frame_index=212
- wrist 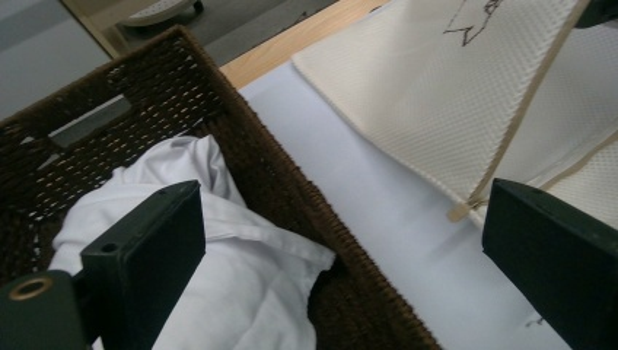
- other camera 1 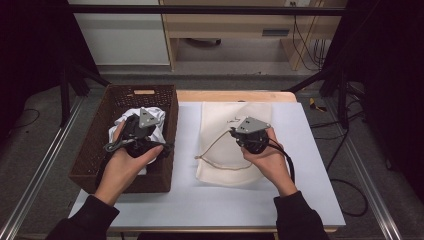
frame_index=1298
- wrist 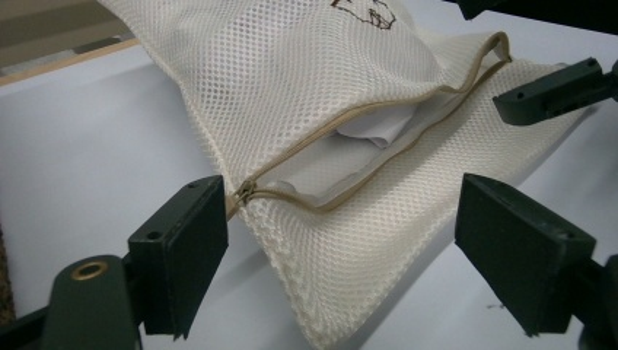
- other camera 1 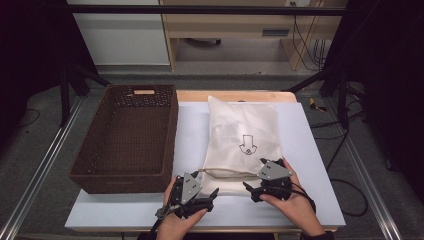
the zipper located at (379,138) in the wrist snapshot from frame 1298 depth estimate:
0.219 metres
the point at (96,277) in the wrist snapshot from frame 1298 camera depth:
0.060 metres
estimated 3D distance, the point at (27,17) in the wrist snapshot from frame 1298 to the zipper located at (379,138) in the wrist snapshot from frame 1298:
1.383 metres
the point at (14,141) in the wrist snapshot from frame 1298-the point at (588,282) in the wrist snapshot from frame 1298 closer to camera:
the point at (588,282) in the wrist snapshot from frame 1298
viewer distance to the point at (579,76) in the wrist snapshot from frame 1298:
0.137 metres
